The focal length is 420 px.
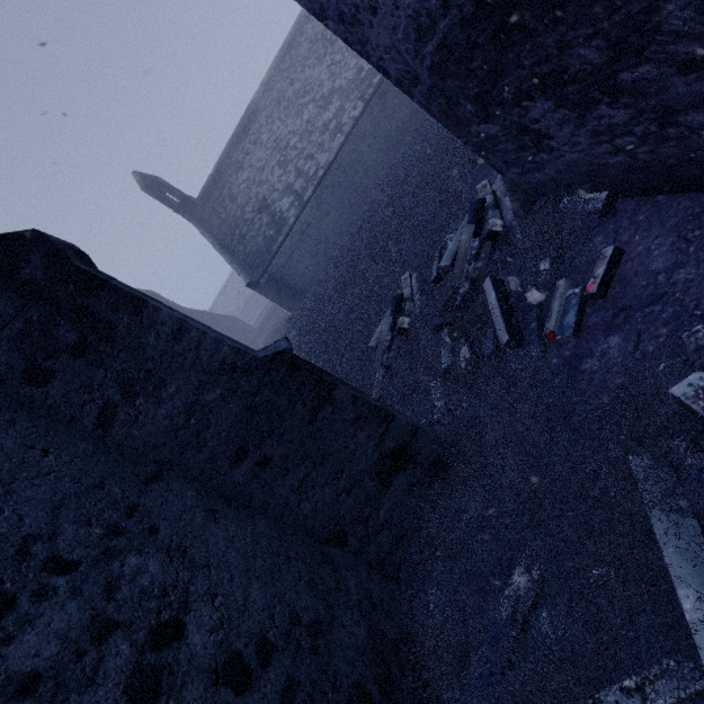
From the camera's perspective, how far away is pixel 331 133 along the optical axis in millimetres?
23065

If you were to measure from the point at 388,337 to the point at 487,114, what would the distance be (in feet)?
10.6

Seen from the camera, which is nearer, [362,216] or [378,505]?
[378,505]

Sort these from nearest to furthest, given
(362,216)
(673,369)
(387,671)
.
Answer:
(673,369) < (387,671) < (362,216)

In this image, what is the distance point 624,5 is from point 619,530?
292cm

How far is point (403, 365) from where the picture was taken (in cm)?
621

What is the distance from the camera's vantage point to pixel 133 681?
1.94m

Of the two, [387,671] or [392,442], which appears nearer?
[387,671]

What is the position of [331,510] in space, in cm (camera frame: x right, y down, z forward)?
(-18, 135, 357)

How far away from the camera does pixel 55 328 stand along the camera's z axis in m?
2.92

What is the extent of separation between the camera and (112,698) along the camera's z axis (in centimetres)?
184

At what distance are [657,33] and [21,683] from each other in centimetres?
450

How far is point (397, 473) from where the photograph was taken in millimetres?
3709

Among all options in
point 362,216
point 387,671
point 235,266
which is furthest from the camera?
point 235,266

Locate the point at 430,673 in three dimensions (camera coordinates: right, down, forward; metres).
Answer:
(0.52, 2.12, 2.78)

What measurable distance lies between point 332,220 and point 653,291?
22031mm

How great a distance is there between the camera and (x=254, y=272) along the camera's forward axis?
2465 centimetres

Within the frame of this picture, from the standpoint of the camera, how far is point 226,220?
87.6ft

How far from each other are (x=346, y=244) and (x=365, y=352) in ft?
35.6

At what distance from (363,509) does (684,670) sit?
229 centimetres

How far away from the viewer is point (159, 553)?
256 centimetres

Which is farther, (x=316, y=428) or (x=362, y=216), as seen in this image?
(x=362, y=216)

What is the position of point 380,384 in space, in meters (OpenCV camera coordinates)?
(0.44, 0.50, 6.34)
